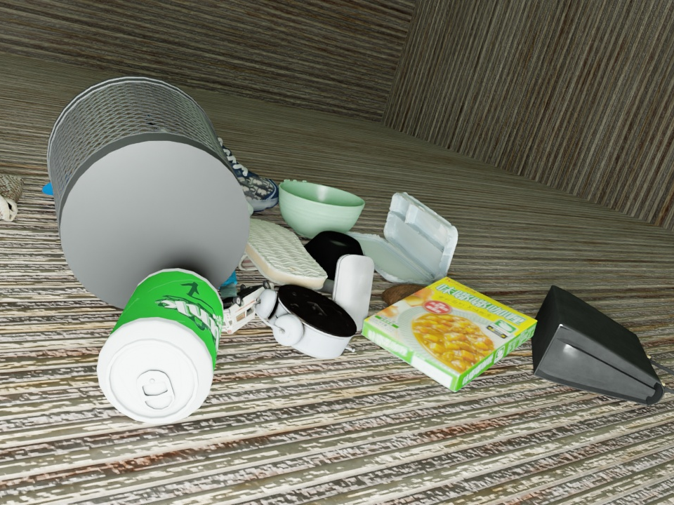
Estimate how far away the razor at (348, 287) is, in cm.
80.6
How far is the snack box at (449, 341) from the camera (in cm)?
76.3
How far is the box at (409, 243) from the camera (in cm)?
105.4
